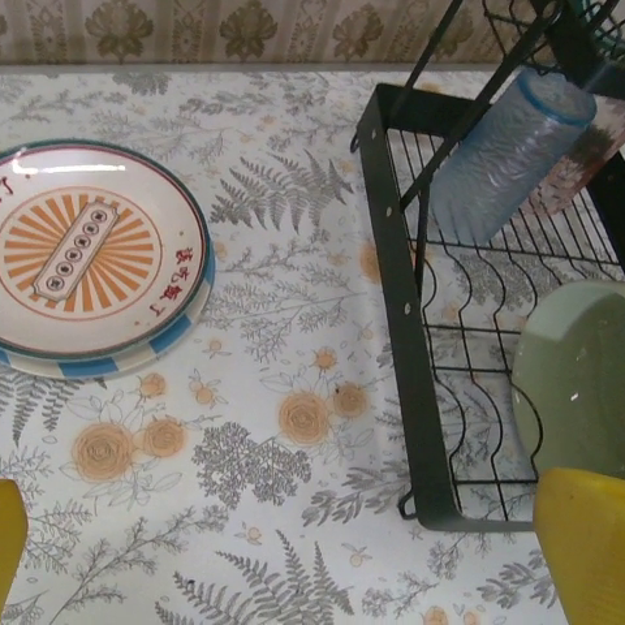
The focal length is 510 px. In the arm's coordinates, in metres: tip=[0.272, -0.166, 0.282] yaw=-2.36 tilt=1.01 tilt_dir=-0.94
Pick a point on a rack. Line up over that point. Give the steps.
Rack: pixel (399, 326)
Going straight down, the gripper lands at: (174, 582)
Gap right in the picture ≈ 0.157 m
Gap up in the picture ≈ 0.178 m
Picture right, in the arm's axes = (cos(yaw), sin(yaw)) = (cos(-2.36), sin(-2.36)) = (-0.710, -0.704)
Picture up, in the arm's axes = (-sin(yaw), cos(yaw)) = (0.704, -0.710)
Move = gap right * picture right + gap up * picture up = 0.157 * (-0.710, -0.704) + 0.178 * (0.704, -0.710) = (0.014, -0.237) m
New position = tip + move = (0.272, -0.166) + (0.014, -0.237) = (0.286, -0.403) m
Distance to move = sqrt(0.014^2 + (-0.237)^2) = 0.237 m
Lined up already (within 0.02 m)? 0.237 >= 0.02, so no
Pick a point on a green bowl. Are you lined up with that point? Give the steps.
Green bowl: pixel (607, 391)
Going straight down, the gripper lands at: (174, 582)
Gap right in the picture ≈ 0.298 m
Gap up in the picture ≈ 0.121 m
Picture right, in the arm's axes = (cos(yaw), sin(yaw)) = (cos(-2.36), sin(-2.36)) = (-0.710, -0.704)
Picture up, in the arm's axes = (-sin(yaw), cos(yaw)) = (0.704, -0.710)
Move = gap right * picture right + gap up * picture up = 0.298 * (-0.710, -0.704) + 0.121 * (0.704, -0.710) = (-0.126, -0.296) m
New position = tip + move = (0.272, -0.166) + (-0.126, -0.296) = (0.146, -0.462) m
Distance to move = sqrt((-0.126)^2 + (-0.296)^2) = 0.322 m
Lined up (within 0.02 m)? 0.322 >= 0.02, so no
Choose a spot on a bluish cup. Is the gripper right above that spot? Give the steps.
Bluish cup: pixel (509, 156)
Going straight down, the gripper lands at: (174, 582)
Gap right in the picture ≈ 0.232 m
Gap up in the picture ≈ 0.298 m
Picture right, in the arm's axes = (cos(yaw), sin(yaw)) = (cos(-2.36), sin(-2.36)) = (-0.710, -0.704)
Picture up, in the arm's axes = (-sin(yaw), cos(yaw)) = (0.704, -0.710)
Move = gap right * picture right + gap up * picture up = 0.232 * (-0.710, -0.704) + 0.298 * (0.704, -0.710) = (0.045, -0.375) m
New position = tip + move = (0.272, -0.166) + (0.045, -0.375) = (0.317, -0.541) m
Distance to move = sqrt(0.045^2 + (-0.375)^2) = 0.378 m
Lined up (within 0.02 m)? 0.378 >= 0.02, so no
